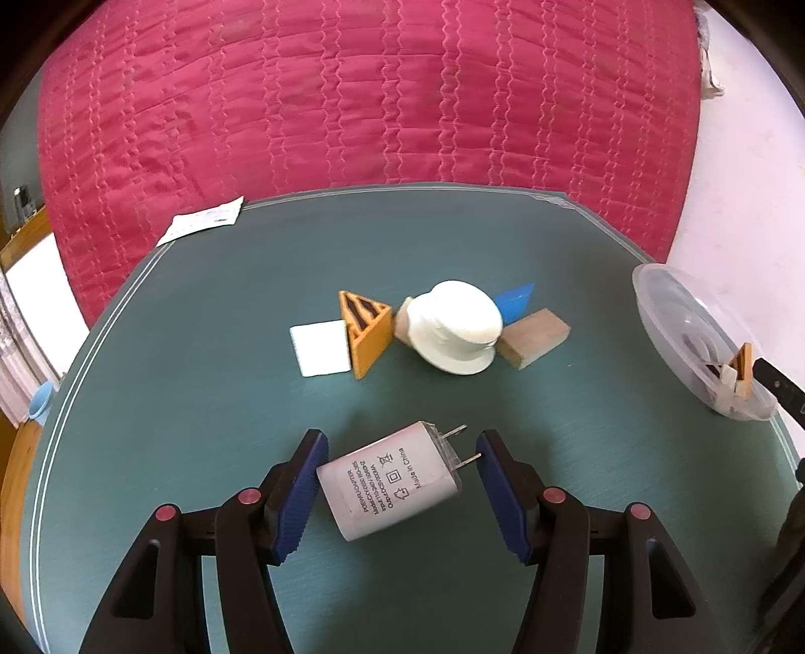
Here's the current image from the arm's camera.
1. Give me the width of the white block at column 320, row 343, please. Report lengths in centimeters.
3.1 centimeters
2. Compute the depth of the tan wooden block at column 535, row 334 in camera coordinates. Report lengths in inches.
7.9 inches
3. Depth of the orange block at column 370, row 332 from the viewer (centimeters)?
17.9 centimeters
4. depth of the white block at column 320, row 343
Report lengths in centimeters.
16.9 centimeters
